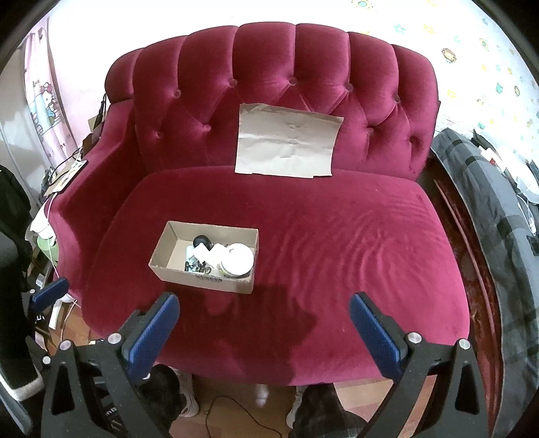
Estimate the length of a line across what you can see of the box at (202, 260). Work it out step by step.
Actual size ≈ 13.4 cm
Edges: (199, 287), (207, 224)
Size in the image = √((207 - 199)² + (287 - 224)²) = 64 px
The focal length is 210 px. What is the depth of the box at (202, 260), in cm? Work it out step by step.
Depth = focal length · actual size / size in the image = 210 · 13.4 / 64 = 44.0 cm
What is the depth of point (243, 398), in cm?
55.8
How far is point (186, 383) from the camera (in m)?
0.523
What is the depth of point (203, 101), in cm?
54.0
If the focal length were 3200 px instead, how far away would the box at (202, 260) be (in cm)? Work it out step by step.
Depth = focal length · actual size / size in the image = 3200 · 13.4 / 64 = 670.0 cm
